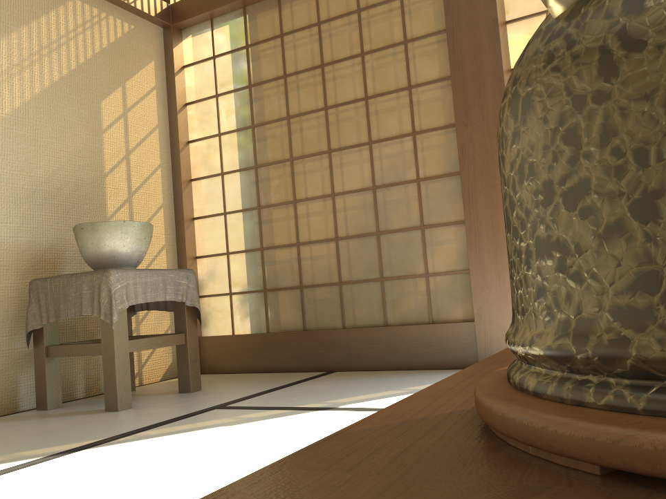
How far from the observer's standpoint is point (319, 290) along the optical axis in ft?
11.4

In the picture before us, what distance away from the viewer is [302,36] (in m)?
3.59

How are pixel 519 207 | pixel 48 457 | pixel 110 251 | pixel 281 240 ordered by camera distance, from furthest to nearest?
pixel 281 240, pixel 110 251, pixel 48 457, pixel 519 207

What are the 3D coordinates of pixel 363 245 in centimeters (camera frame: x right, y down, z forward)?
(17, -2, 336)

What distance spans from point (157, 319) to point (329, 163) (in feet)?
4.54

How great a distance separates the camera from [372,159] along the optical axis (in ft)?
11.0

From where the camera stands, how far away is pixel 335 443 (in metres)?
0.21

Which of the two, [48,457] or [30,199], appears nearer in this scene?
[48,457]

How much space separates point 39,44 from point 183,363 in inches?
70.5

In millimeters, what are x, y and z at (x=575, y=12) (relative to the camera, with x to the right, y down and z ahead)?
(74, -72, 187)

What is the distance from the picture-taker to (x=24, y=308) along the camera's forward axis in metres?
2.92

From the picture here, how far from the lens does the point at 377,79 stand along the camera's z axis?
3.35 meters

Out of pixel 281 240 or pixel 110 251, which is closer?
pixel 110 251

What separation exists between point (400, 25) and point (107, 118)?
172 centimetres

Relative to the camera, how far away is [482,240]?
2.95 meters

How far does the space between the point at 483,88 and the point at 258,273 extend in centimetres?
166

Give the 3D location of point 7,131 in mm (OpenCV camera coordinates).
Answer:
(-1553, -562, 2950)

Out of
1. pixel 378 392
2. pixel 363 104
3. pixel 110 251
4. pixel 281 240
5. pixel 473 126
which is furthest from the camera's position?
pixel 281 240

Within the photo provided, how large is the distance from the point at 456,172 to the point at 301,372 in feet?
4.45

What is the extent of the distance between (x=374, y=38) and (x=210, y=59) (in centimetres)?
114

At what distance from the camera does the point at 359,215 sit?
3375 millimetres

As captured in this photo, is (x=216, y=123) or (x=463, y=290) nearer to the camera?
(x=463, y=290)

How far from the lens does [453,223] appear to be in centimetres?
311
